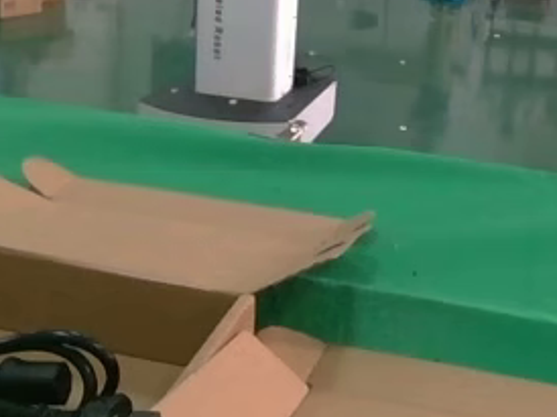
The spot at (x=116, y=208) is at a depth of 26.9 inches.
Of the two, the spot at (x=305, y=222) and the spot at (x=281, y=118), the farther is the spot at (x=281, y=118).
Measured from the camera, the spot at (x=259, y=25) is 101.5 inches away.
Between the spot at (x=68, y=173) and the spot at (x=450, y=39), the object deeper in the scene is the spot at (x=450, y=39).
The vector from the spot at (x=281, y=118) to the spot at (x=305, y=222) has a length of 76.2 inches.
Relative to the camera, the spot at (x=47, y=188) sits at a depth of 27.4 inches.
